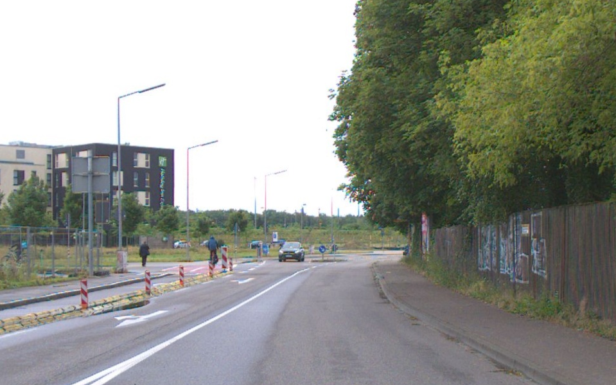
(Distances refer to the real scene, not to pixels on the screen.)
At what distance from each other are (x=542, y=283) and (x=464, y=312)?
1.75m

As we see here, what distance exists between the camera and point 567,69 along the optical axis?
35.1ft

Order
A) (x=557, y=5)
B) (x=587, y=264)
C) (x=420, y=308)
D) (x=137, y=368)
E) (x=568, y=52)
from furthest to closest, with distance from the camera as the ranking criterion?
(x=420, y=308) → (x=587, y=264) → (x=137, y=368) → (x=557, y=5) → (x=568, y=52)

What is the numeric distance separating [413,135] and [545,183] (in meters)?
8.15

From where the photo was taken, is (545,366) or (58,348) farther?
(58,348)

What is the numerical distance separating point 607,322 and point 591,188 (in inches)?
226

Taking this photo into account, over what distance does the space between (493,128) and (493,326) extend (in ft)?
21.5

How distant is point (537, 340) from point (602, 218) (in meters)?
3.28

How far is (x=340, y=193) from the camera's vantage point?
6357cm

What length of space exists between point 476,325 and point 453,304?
5765 mm

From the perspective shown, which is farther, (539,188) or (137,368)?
(539,188)

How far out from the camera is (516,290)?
78.3ft

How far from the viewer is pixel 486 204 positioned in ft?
83.4

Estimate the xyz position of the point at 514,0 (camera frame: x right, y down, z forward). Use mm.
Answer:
(3216, -2838, 16204)

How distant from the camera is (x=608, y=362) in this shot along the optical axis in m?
12.9

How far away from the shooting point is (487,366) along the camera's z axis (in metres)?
13.7

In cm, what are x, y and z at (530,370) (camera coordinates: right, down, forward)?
(274, 209, 1267)

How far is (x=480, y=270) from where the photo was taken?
30810mm

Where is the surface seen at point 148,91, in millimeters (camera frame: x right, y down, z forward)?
(-7801, -4717, 51197)

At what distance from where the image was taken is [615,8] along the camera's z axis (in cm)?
1069

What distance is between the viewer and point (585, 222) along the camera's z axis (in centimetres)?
1886

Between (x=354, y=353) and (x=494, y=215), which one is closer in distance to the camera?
(x=354, y=353)

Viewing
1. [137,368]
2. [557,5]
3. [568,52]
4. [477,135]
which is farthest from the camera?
[477,135]
